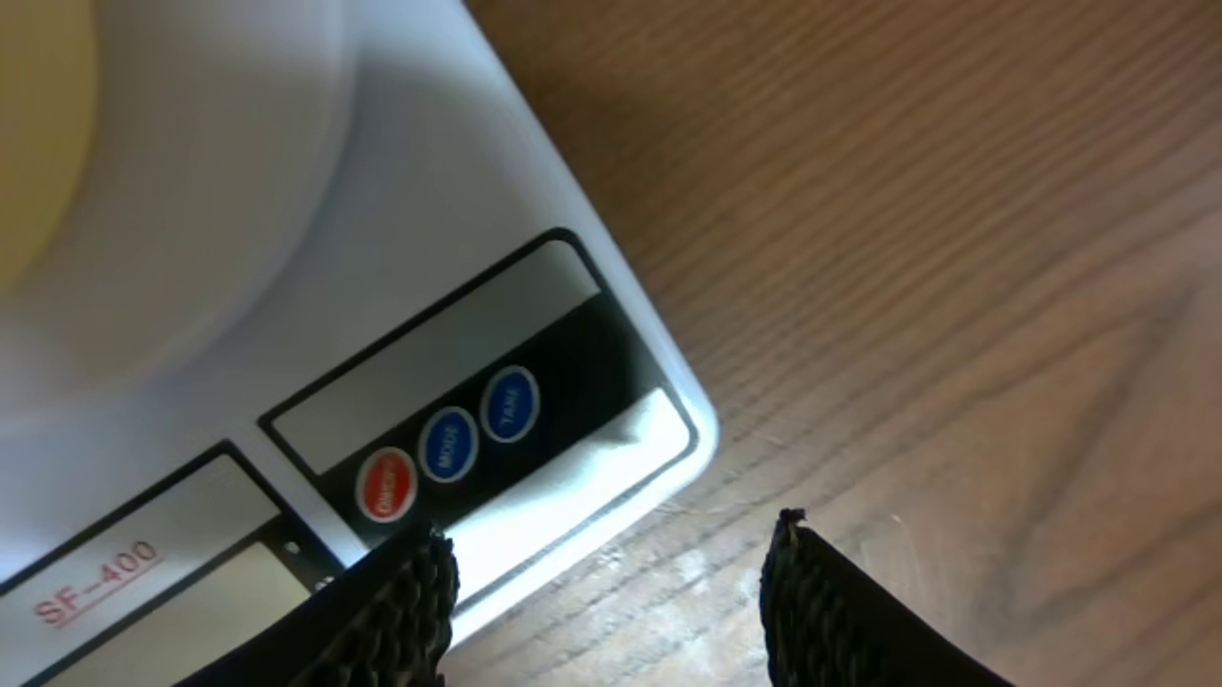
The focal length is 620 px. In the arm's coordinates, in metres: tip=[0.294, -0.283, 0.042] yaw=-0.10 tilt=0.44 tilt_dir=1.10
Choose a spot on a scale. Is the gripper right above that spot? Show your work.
Scale: at (447, 382)
Where the gripper would land: (584, 500)
Gap right in the picture ≈ -0.027 m
Gap up in the picture ≈ 0.024 m
Picture right, in the arm's axes = (cos(yaw), sin(yaw)) = (cos(-0.10), sin(-0.10)) = (0.995, -0.100)
Picture up, in the arm's axes = (-sin(yaw), cos(yaw)) = (0.100, 0.995)
Move = gap right * picture right + gap up * picture up = -0.027 * (0.995, -0.100) + 0.024 * (0.100, 0.995) = (-0.024, 0.027) m
New position = tip + move = (0.294, -0.283) + (-0.024, 0.027) = (0.270, -0.256) m
Length of the move = sqrt((-0.024)^2 + 0.027^2) = 0.036 m
Lined up (within 0.02 m)? 0.036 >= 0.02, so no
